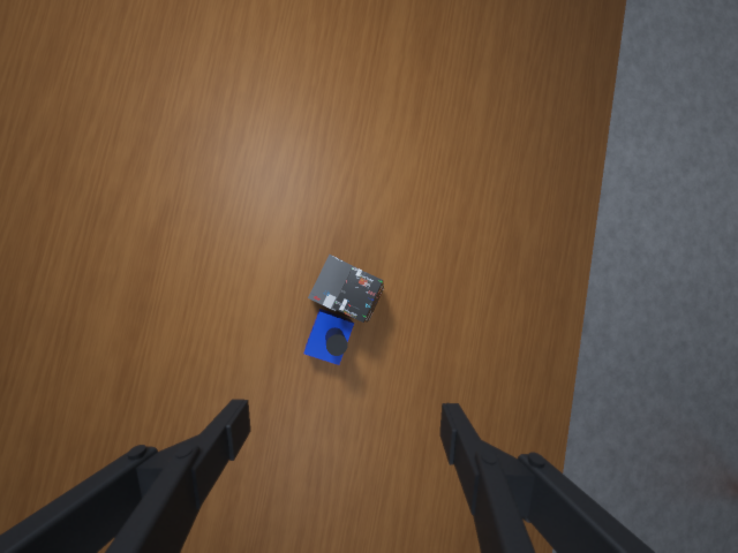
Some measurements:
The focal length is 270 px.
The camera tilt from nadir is 10°.
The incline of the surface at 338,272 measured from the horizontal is 0°.
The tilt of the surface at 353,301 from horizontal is 16°.
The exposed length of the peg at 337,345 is 58 millimeters.
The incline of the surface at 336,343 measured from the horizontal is 1°.
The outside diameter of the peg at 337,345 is 28 millimeters.
